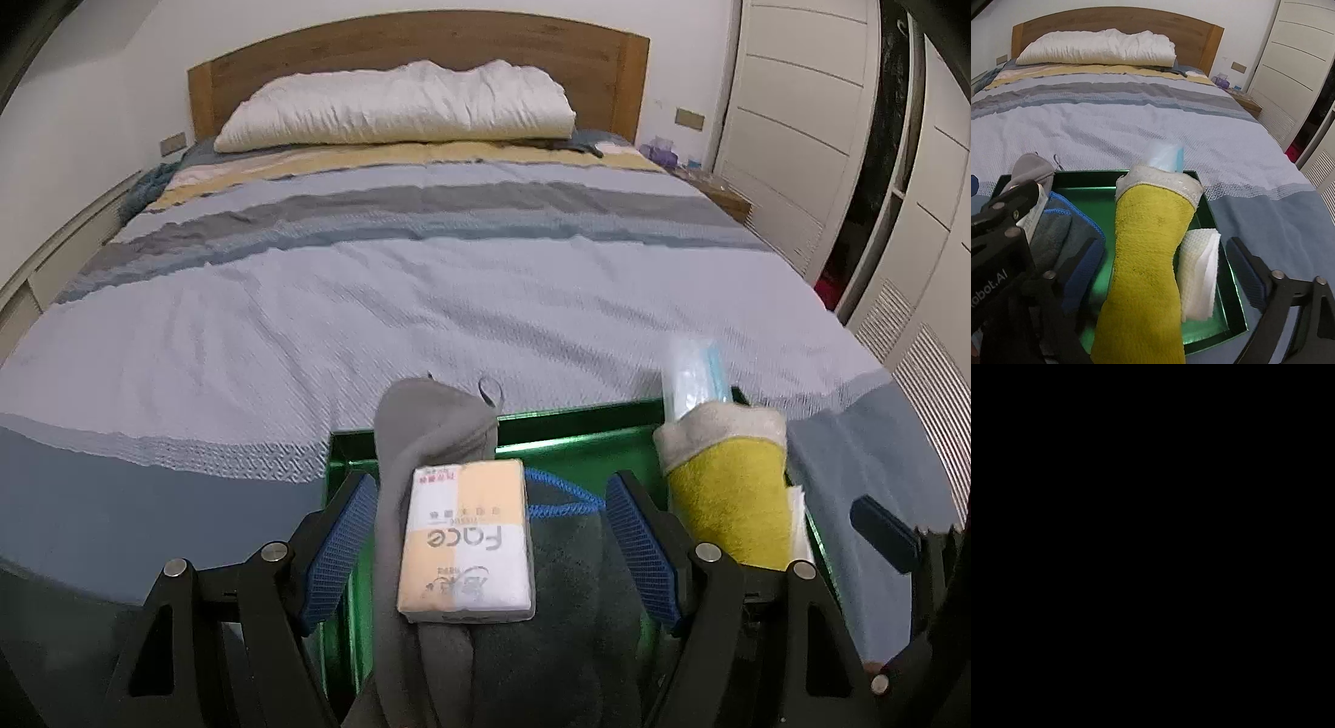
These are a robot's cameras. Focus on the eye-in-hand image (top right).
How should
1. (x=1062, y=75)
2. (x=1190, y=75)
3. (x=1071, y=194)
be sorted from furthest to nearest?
(x=1190, y=75), (x=1062, y=75), (x=1071, y=194)

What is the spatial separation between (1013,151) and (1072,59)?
779mm

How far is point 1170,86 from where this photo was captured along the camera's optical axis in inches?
23.58

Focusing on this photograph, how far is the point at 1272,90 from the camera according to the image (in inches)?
39.67

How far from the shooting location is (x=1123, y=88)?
19.84 inches

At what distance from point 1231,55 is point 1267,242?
150.1cm

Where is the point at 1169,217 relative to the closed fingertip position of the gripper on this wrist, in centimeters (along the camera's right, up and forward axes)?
(0.4, 2.2, -1.7)

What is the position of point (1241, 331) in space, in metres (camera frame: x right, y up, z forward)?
(0.075, -0.128, 0.095)

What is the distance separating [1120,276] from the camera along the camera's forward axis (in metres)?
0.09

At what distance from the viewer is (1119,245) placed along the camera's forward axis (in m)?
0.10

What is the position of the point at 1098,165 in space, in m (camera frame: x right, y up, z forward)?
(-0.074, 0.024, 0.231)

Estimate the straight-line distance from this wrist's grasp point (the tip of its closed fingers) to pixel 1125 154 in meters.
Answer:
0.16

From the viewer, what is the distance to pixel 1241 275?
8.0cm

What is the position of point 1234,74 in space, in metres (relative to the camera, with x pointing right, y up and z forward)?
(0.672, 0.933, 1.180)

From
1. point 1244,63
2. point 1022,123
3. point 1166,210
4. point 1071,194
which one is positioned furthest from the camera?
point 1244,63

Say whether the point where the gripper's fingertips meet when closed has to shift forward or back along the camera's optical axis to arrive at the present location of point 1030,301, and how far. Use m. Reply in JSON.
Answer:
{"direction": "back", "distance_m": 0.077}

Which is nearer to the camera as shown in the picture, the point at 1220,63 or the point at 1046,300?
the point at 1046,300

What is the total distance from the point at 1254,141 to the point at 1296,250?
0.984ft

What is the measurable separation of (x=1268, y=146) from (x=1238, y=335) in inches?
17.84

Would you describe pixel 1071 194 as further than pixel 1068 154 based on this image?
No

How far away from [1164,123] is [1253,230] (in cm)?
26.8

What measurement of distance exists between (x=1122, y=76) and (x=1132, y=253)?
729 millimetres

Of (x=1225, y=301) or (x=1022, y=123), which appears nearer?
(x=1225, y=301)

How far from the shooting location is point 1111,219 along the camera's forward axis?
173 mm

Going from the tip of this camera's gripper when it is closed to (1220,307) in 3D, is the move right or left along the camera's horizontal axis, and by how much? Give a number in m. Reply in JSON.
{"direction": "right", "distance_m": 0.056}

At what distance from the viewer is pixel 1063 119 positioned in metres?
0.31

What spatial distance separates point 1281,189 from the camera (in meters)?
0.28
